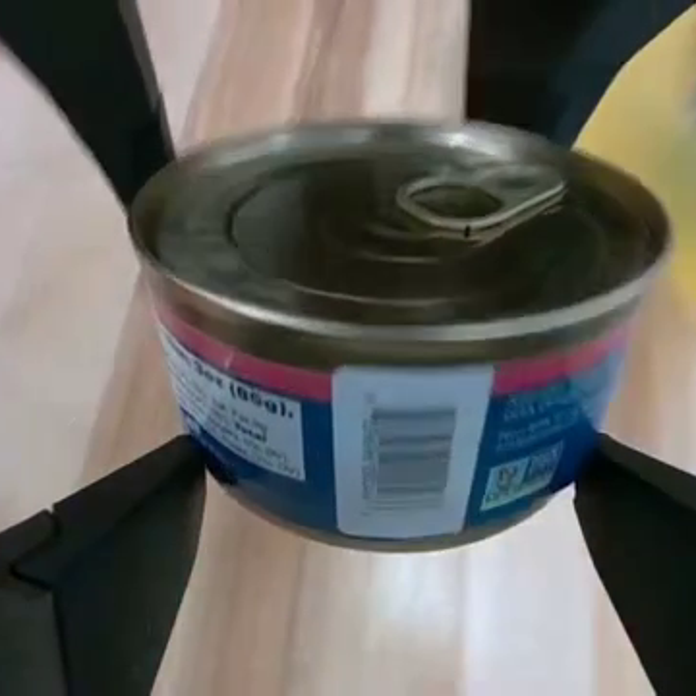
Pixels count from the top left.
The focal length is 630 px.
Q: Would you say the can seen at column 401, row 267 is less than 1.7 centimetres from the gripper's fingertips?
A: No
